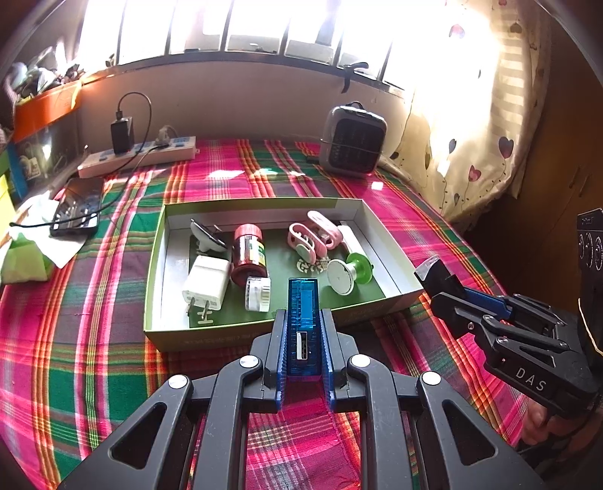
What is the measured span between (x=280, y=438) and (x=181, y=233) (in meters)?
0.22

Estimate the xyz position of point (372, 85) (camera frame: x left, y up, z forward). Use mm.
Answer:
(-196, 465, 484)

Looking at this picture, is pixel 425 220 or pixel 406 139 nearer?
pixel 425 220

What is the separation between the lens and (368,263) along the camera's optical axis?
0.21m

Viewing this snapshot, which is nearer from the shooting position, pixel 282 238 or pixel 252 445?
pixel 252 445

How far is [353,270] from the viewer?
0.688 feet

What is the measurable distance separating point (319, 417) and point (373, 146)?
0.42 m

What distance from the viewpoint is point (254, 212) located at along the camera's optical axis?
0.828 feet

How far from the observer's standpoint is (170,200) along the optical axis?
0.894ft

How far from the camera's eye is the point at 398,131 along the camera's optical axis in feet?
1.82

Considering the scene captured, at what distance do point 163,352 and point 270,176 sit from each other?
30.4 cm

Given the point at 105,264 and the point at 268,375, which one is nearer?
the point at 268,375

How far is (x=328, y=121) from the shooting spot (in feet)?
1.21

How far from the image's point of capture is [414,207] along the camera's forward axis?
1.345 ft

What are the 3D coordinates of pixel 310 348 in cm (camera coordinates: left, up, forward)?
(-0.5, -4.4, 10.4)

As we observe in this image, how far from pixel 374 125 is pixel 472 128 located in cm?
39.5

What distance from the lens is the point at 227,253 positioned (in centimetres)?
22.7

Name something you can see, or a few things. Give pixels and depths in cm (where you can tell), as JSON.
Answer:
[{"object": "phone", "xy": [77, 207]}, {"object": "green cardboard box", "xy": [241, 333], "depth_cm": 14.7}, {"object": "green-and-white spool", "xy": [348, 273], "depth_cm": 19.8}, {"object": "small heater", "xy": [352, 141], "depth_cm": 37.8}, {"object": "small white jar", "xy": [258, 294], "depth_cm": 17.1}, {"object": "white charger", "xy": [207, 280], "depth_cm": 17.5}]
